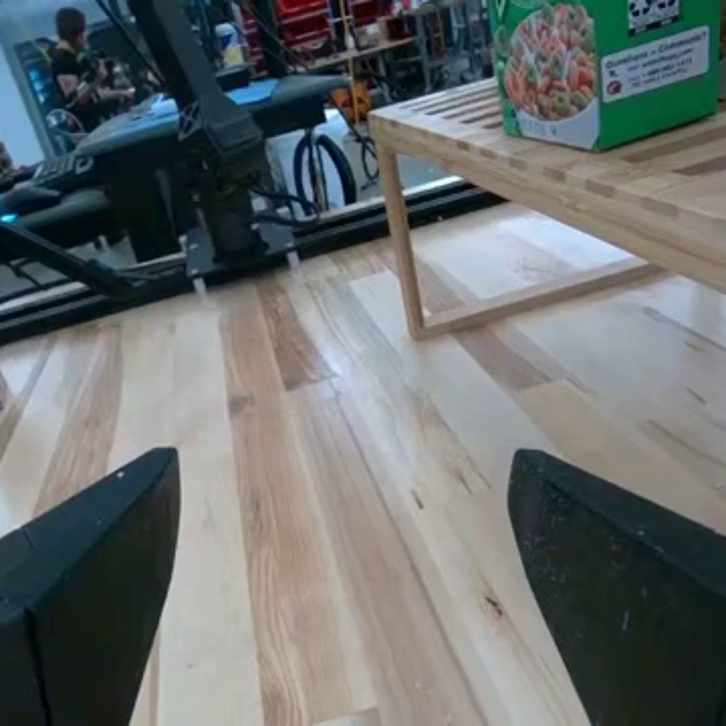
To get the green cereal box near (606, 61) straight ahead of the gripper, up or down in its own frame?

The gripper should go up.

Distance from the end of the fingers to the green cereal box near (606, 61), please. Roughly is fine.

Close to 172 mm.

